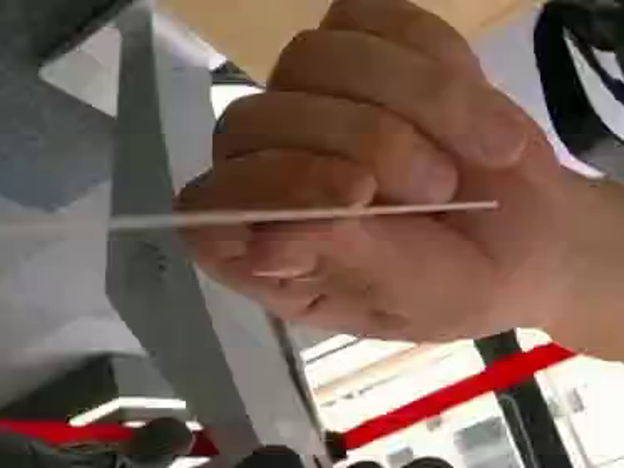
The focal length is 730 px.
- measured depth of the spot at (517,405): 3.44 meters.
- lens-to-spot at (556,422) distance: 3.43 meters.
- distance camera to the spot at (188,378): 1.18 meters.
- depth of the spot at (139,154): 1.30 meters.
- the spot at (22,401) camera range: 3.48 meters.
